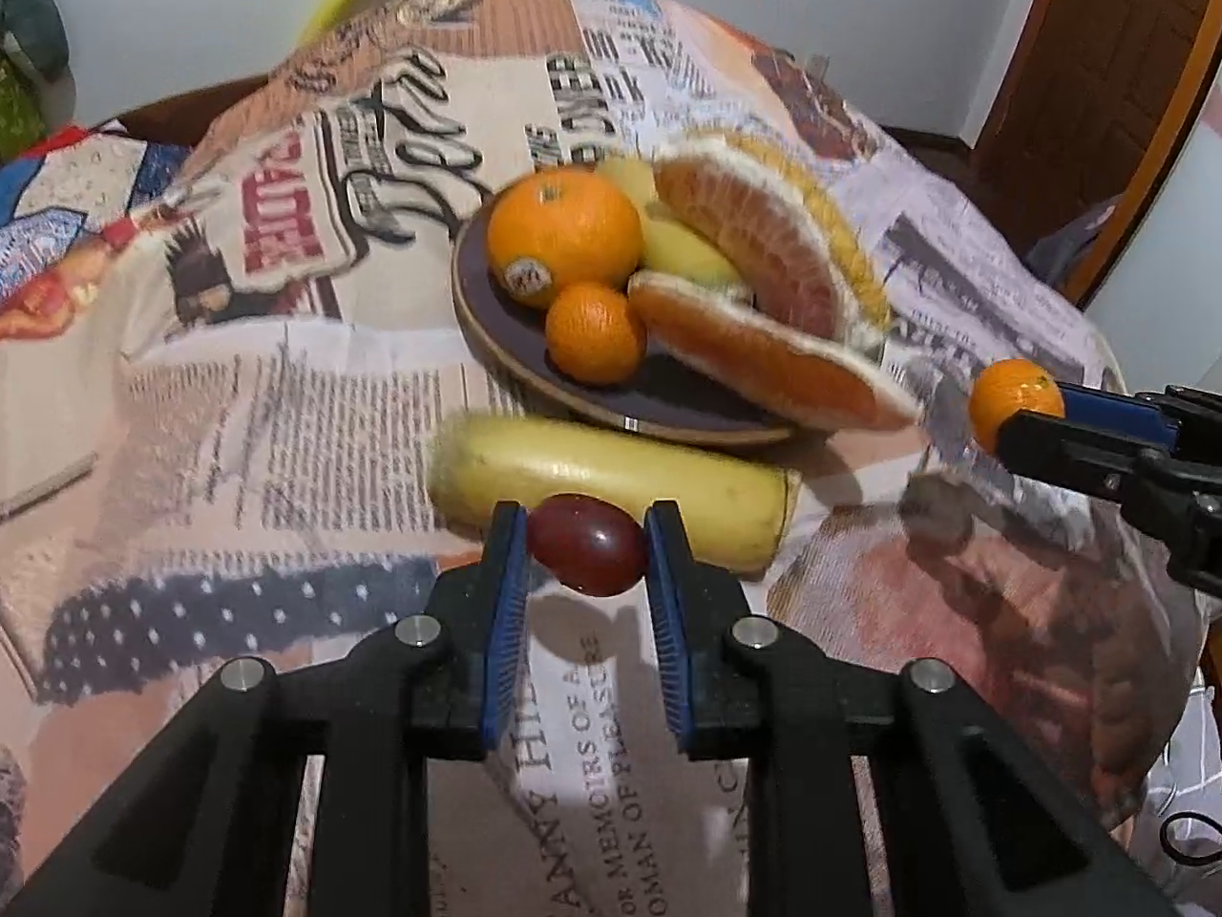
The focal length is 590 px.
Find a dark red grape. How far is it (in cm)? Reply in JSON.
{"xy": [587, 544], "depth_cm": 11.2}
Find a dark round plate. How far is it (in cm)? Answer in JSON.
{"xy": [495, 330], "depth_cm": 21.6}
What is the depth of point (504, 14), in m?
0.488
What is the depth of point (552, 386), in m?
0.201
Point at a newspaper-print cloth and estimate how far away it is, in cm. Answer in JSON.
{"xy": [256, 425], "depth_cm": 17.9}
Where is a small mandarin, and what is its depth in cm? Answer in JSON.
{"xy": [595, 332], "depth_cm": 20.0}
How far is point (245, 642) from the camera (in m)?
0.132
